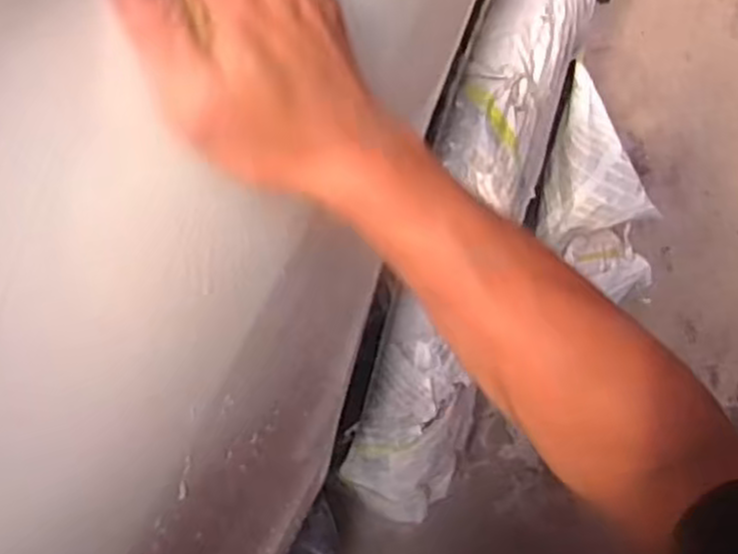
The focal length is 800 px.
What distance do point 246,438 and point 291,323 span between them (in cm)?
7.5

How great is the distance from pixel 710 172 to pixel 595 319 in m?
1.564

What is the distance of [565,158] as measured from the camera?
1.320 meters

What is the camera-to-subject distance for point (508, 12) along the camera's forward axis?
34.74 inches

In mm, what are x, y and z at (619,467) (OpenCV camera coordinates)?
(119, 90, 371)

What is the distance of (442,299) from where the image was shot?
0.358 meters

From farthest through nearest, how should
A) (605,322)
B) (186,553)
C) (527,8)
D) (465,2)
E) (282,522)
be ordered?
(527,8)
(282,522)
(465,2)
(186,553)
(605,322)

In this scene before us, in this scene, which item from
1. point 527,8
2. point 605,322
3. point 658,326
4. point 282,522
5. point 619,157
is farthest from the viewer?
point 658,326

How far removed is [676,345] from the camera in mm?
1630

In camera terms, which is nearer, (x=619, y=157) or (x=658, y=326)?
(x=619, y=157)

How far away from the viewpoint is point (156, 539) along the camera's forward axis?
16.06 inches

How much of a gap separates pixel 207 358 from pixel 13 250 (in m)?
0.131

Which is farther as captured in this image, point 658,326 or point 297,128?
point 658,326

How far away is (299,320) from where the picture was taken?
489 millimetres

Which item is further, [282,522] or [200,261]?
[282,522]

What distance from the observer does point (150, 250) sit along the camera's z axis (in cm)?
33.0

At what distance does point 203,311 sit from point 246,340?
0.179 ft

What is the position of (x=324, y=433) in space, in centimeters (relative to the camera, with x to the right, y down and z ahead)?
(-3.8, 14.3, 73.7)

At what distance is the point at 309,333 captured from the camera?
1.716ft

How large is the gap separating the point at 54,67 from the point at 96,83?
0.015 m

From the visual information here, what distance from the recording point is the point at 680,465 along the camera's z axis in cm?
37.2

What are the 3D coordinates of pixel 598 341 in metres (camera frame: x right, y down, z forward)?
(0.104, 0.029, 0.355)

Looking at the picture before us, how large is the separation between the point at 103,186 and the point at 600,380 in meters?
0.225
